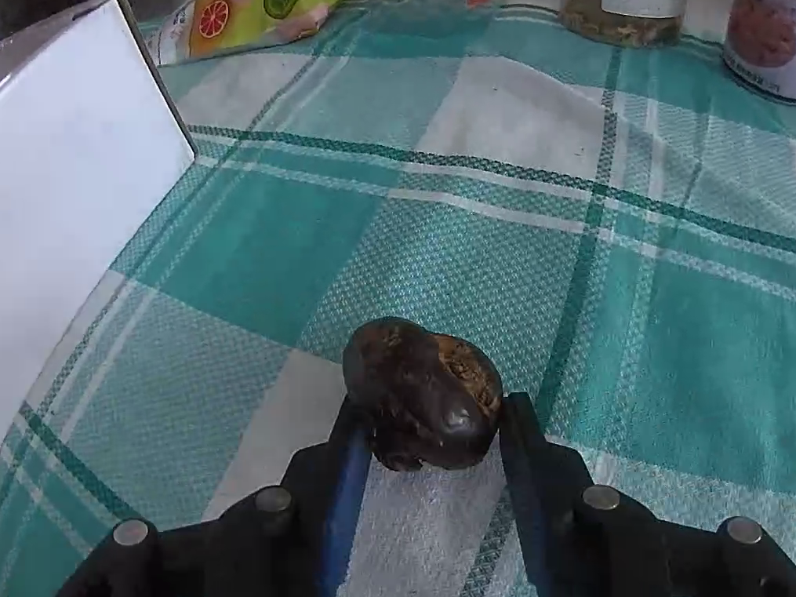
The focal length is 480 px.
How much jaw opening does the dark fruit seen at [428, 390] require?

3.8 cm

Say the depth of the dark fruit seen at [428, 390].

11.0 cm

